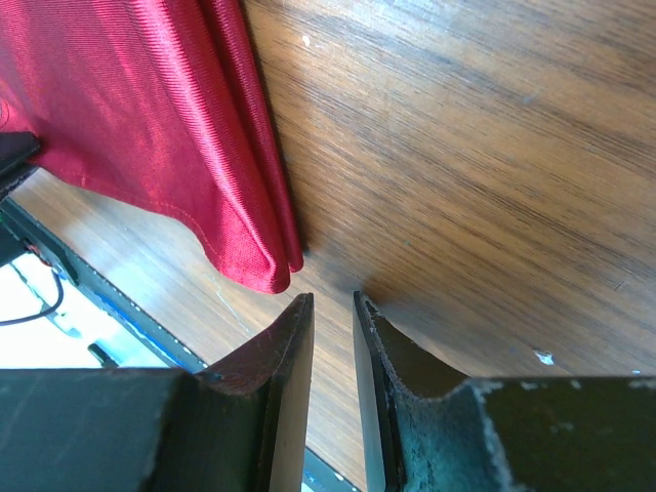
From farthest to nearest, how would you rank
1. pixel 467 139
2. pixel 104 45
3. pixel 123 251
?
pixel 123 251 → pixel 104 45 → pixel 467 139

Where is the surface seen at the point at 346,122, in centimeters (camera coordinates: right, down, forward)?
(0.3, -3.3, 10.2)

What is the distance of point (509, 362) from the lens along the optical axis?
0.404 feet

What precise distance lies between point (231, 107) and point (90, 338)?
939mm

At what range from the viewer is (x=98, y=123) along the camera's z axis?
172 millimetres

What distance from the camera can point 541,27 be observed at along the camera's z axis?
6.6 centimetres

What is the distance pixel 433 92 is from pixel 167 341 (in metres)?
0.40

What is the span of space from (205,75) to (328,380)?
16.8 centimetres

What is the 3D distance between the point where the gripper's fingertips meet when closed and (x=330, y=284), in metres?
0.009

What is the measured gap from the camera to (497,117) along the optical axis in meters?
0.08

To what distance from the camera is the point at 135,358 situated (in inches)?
24.70

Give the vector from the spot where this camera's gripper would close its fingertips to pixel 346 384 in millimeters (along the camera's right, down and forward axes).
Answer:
(7, 51, 61)

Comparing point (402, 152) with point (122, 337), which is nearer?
point (402, 152)

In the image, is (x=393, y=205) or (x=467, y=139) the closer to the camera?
(x=467, y=139)

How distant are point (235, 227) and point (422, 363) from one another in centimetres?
8.4

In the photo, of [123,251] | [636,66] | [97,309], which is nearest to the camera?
[636,66]

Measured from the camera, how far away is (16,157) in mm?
219

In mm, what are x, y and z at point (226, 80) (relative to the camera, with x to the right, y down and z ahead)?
(-30, -46, 108)

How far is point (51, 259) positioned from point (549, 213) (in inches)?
21.70

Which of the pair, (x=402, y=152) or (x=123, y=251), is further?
(x=123, y=251)

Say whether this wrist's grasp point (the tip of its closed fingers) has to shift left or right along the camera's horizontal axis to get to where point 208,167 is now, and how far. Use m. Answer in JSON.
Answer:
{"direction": "left", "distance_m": 0.037}

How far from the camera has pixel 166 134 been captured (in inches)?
5.74

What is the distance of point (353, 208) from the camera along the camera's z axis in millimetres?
121

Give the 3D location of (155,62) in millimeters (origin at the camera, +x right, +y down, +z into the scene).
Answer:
(-48, -50, 105)

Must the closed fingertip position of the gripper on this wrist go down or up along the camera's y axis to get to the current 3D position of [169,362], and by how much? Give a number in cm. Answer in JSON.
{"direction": "down", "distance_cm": 10.5}

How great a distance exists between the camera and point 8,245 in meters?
0.46

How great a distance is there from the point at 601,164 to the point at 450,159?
2.9cm
